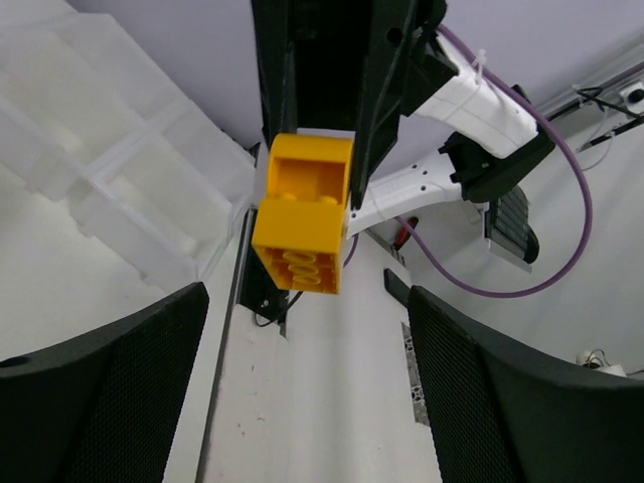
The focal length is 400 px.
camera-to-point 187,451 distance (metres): 0.426
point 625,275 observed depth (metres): 1.361
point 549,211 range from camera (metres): 1.149
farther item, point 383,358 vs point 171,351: point 383,358
